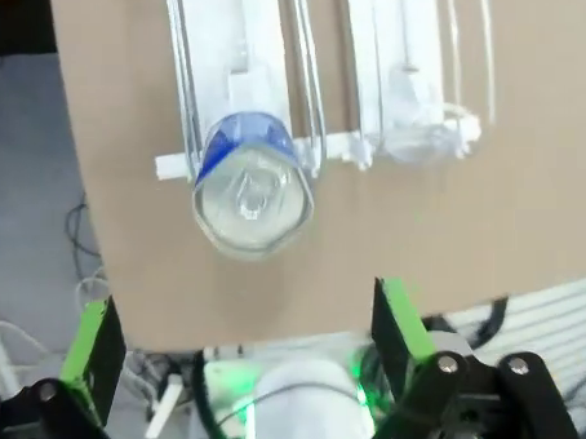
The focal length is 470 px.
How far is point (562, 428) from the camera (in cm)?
6.9
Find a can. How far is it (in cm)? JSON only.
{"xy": [253, 202], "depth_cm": 20.3}
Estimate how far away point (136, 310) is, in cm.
38.1
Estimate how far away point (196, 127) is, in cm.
33.2
